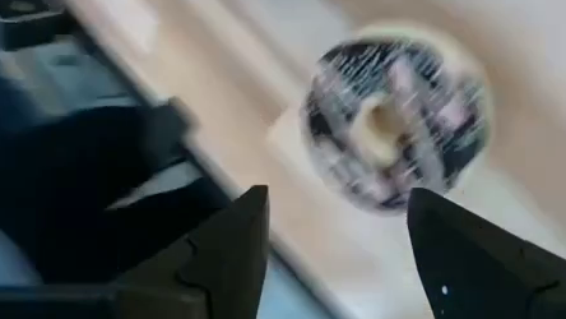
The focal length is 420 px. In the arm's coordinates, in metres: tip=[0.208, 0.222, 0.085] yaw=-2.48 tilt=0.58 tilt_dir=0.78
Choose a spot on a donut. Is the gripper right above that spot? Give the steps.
Donut: at (393, 119)
Going straight down, the gripper lands at: (427, 119)
Error right in the image ~ -0.015 m
Error up in the image ~ -0.003 m
Image right, in the arm's axes = (cos(yaw), sin(yaw)) = (cos(-2.48), sin(-2.48)) = (-0.789, -0.614)
Image up, in the arm's axes = (-sin(yaw), cos(yaw)) = (0.614, -0.789)
Move = error right * image right + error up * image up = -0.015 * (-0.789, -0.614) + (-0.003) * (0.614, -0.789) = (0.010, 0.012) m
Target = tip + move = (0.208, 0.222) + (0.010, 0.012) = (0.218, 0.234) m
Distance to move = sqrt(0.010**2 + 0.012**2) = 0.016 m
Lined up (within 0.02 m)? 0.016 < 0.02, so yes
